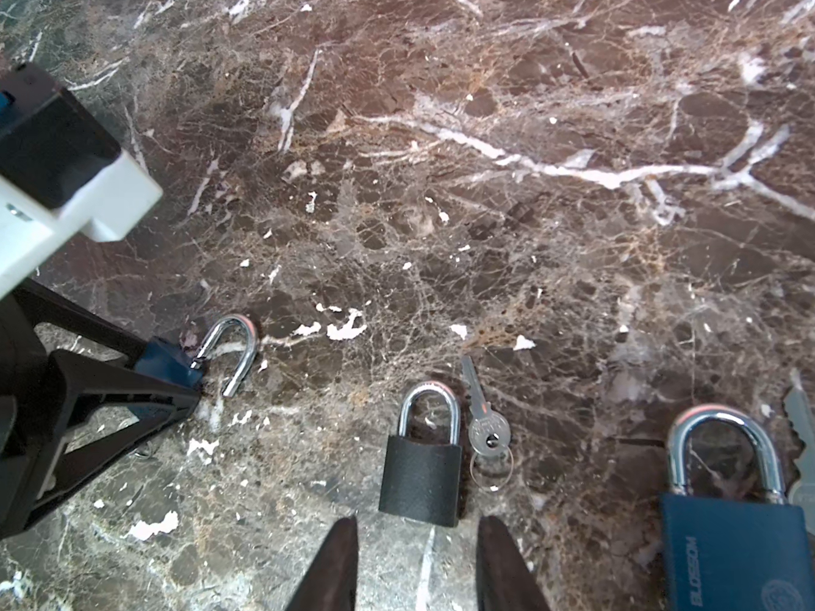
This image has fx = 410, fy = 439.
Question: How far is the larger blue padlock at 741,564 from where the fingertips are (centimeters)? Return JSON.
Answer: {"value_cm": 10.4}

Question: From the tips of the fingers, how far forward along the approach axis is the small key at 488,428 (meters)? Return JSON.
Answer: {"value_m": 0.065}

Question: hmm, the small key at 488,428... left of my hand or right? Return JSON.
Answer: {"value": "right"}

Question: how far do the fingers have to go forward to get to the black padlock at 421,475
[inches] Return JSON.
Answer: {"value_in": 2.1}

